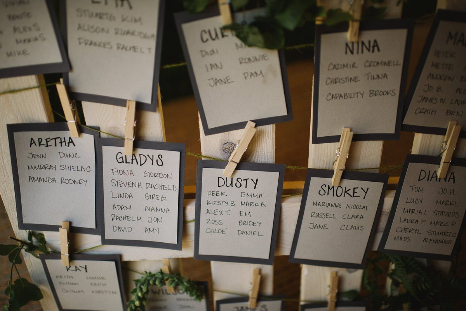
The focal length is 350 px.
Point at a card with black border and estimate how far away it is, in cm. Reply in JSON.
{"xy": [232, 74], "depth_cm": 38.7}
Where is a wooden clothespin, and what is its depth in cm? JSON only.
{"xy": [341, 155], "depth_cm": 41.5}
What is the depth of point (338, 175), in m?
0.43
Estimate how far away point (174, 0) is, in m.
0.38
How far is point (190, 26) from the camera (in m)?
0.37
